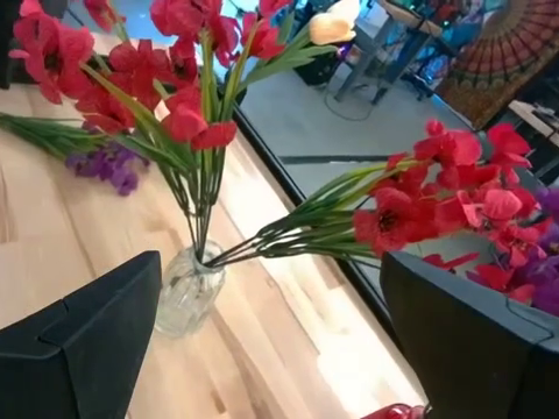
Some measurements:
<question>Distance of the spot at [415, 114] from the lens?
[1] 6.95 meters
[2] 4.25 meters</question>
<answer>2</answer>
<question>Please report the distance between the lens and the spot at [310, 66].
[1] 6.77 meters
[2] 13.70 meters
[3] 1.65 meters
[4] 3.35 meters</question>
<answer>4</answer>
<question>Measure the spot at [269, 91] to the spot at [429, 340], straight line.
[1] 3.02 meters
[2] 5.33 meters</question>
<answer>1</answer>
<question>What's the camera's distance to the spot at [429, 340]?
[1] 0.09 meters
[2] 0.02 meters
[3] 0.03 meters
[4] 0.05 meters</question>
<answer>1</answer>
<question>the depth at the spot at [420, 33]?
[1] 3.51 meters
[2] 1.73 meters</question>
<answer>1</answer>
<question>what depth is the spot at [531, 281] at
[1] 0.11 meters
[2] 0.06 meters
[3] 0.20 meters
[4] 0.35 meters</question>
<answer>3</answer>
<question>depth of the spot at [269, 91]
[1] 2.96 meters
[2] 1.35 meters</question>
<answer>1</answer>
<question>What's the depth to the spot at [403, 229]?
[1] 0.08 meters
[2] 0.80 meters
[3] 0.38 meters
[4] 0.18 meters</question>
<answer>4</answer>
